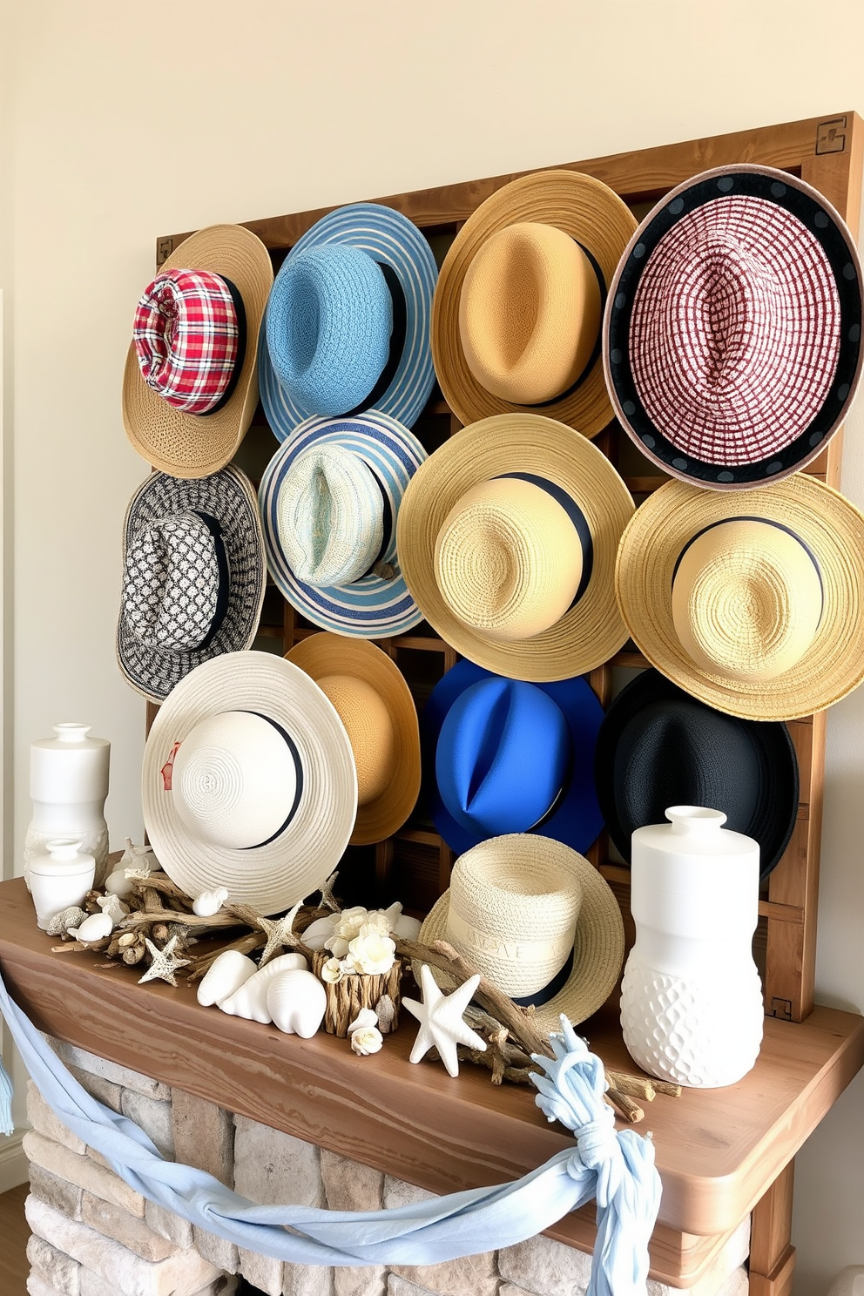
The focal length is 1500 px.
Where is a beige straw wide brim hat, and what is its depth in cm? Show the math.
Position in the image: (565, 473)
Opposite edges: (484, 419), (563, 678)
Apparent size = √((563 − 484)² + (678 − 419)²) = 271 px
Actual size ≈ 34.5 cm
Depth = focal length × actual size / apparent size = 1500 × 34.5 / 271 = 191.0 cm
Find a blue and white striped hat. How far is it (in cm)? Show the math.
Position in the image: (348, 321)
Opposite edges: (284, 438), (390, 207)
Apparent size = √((390 − 284)² + (438 − 207)²) = 254 px
Actual size ≈ 33.9 cm
Depth = focal length × actual size / apparent size = 1500 × 33.9 / 254 = 200.2 cm
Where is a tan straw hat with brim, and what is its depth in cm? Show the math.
Position in the image: (518, 546)
Opposite edges: (487, 419), (547, 680)
Apparent size = √((547 − 487)² + (680 − 419)²) = 268 px
Actual size ≈ 33.4 cm
Depth = focal length × actual size / apparent size = 1500 × 33.4 / 268 = 186.9 cm
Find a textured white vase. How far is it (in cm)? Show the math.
Position in the image: (693, 951)
Opposite edges: (693, 806), (693, 1086)
Apparent size = 1086 − 806 = 280 px
Actual size ≈ 30.4 cm
Depth = focal length × actual size / apparent size = 1500 × 30.4 / 280 = 162.9 cm
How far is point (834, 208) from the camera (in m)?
1.683
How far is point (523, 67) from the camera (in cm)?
198.3
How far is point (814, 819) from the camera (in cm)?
178.2
